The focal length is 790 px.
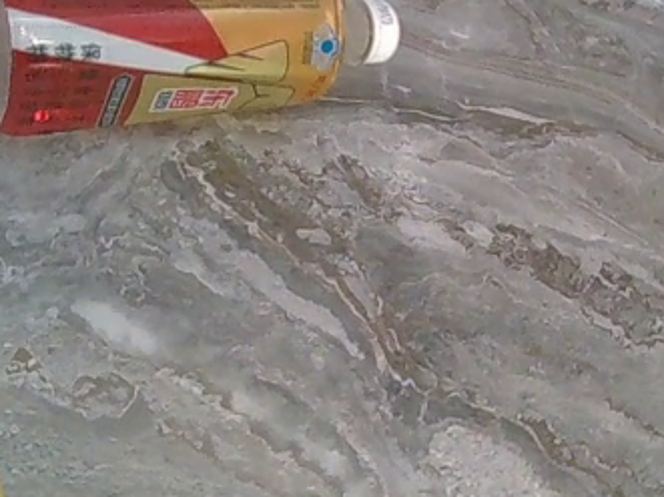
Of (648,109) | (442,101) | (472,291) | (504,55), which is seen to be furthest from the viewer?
(648,109)

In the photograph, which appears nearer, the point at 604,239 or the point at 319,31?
the point at 319,31

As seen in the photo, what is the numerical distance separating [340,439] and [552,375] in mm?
121

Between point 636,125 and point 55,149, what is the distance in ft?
1.20

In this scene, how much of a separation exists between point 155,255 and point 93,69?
76 millimetres

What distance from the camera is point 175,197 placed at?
329mm

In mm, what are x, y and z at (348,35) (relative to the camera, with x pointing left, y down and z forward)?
(-7, -93, 341)

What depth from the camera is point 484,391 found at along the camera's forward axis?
0.35 m

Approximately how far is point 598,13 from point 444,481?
0.38m

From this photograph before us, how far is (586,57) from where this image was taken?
513mm

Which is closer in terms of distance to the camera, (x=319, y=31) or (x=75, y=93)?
(x=75, y=93)

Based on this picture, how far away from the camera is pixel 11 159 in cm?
30.5

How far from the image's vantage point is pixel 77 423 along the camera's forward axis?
27.4 centimetres

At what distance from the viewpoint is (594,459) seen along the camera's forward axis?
0.36m

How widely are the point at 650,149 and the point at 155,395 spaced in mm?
360

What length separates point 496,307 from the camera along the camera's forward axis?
37.9 cm

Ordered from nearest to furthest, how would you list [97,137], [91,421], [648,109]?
[91,421]
[97,137]
[648,109]

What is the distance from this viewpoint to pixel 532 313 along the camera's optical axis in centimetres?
38.9

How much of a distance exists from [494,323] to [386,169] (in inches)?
3.61

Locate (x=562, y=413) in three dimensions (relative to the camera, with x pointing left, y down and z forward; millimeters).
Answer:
(-109, 78, 368)

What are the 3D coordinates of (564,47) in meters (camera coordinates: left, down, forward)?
(-0.154, -0.133, 0.507)

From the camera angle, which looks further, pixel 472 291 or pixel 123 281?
pixel 472 291

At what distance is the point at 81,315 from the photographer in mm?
291
